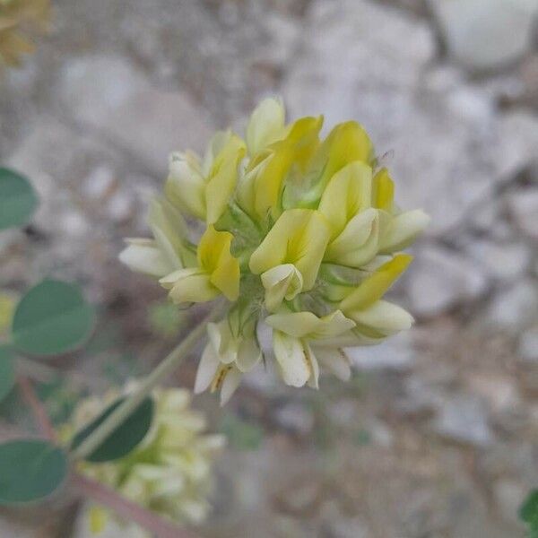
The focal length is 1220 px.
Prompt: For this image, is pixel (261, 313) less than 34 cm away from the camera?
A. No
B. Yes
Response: B. Yes

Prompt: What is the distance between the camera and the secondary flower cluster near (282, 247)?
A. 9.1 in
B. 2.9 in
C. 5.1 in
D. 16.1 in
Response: C. 5.1 in

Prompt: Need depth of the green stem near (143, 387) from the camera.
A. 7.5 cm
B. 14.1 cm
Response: B. 14.1 cm

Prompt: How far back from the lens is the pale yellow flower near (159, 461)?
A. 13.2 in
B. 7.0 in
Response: B. 7.0 in

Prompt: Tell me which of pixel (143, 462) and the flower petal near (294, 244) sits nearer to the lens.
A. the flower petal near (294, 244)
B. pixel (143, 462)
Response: A. the flower petal near (294, 244)

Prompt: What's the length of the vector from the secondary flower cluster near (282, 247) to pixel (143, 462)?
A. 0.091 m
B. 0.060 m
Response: B. 0.060 m

